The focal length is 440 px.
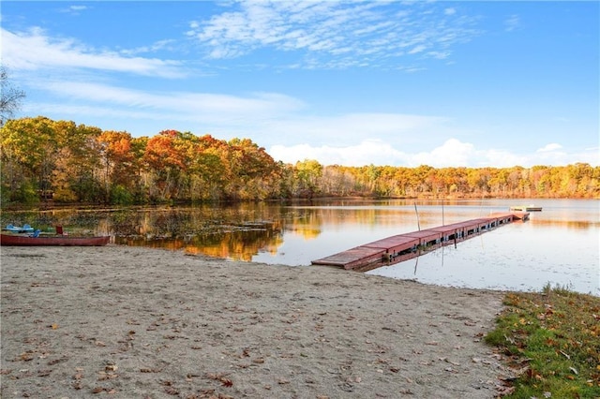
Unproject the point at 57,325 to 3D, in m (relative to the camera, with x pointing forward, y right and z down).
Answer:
(6.93, -3.79, 1.97)

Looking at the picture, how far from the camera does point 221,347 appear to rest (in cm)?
629

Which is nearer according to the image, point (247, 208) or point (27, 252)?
point (27, 252)

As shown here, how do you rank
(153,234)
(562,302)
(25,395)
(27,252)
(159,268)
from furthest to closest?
(153,234) > (27,252) > (159,268) > (562,302) > (25,395)

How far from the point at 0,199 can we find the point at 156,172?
31.0m

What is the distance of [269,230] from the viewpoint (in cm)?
2967

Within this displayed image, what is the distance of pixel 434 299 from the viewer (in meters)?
10.1

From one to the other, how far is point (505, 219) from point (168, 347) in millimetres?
43136

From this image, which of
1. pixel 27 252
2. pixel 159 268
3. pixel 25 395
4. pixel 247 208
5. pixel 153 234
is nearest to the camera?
pixel 25 395

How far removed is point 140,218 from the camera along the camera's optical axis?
37688mm

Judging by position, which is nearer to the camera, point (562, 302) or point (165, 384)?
point (165, 384)

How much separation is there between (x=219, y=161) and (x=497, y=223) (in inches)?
2028

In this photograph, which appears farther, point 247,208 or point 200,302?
point 247,208

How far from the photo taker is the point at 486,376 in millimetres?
5594

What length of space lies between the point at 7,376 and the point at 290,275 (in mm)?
8156

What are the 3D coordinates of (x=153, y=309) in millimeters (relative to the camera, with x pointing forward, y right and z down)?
(8203, -2716, 2040)

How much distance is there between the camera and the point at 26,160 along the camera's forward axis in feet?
169

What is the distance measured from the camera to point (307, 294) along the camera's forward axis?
1005 cm

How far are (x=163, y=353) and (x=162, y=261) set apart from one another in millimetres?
8882

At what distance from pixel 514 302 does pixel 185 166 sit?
228 feet

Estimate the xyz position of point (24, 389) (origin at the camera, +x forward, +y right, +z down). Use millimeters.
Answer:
(4734, -2940, 2029)

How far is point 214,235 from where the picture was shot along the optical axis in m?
25.9

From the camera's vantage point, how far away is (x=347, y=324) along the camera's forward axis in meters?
7.64
